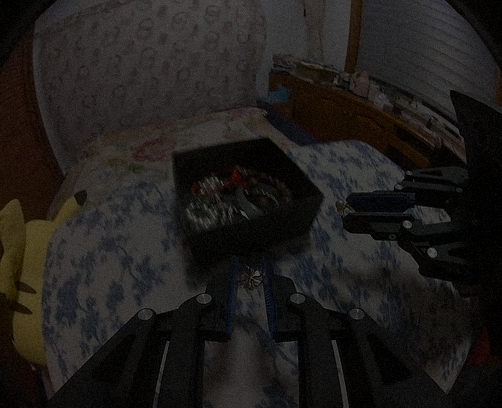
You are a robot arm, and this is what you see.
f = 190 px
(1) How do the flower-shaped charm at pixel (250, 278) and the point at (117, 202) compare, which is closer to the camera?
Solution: the flower-shaped charm at pixel (250, 278)
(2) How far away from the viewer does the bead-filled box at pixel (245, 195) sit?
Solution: around 0.210 m
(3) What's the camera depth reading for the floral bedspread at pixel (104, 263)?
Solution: around 0.167 m
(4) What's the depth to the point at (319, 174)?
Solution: around 0.288 m
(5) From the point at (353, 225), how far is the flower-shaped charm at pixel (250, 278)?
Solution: around 0.082 m
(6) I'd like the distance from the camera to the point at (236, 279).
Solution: around 0.099 m
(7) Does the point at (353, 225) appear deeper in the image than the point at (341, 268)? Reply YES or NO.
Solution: NO
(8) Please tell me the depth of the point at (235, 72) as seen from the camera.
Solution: around 1.610 m
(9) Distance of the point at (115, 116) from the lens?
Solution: around 1.345 m
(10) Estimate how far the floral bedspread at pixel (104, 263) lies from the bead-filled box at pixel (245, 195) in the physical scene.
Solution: around 0.183 m
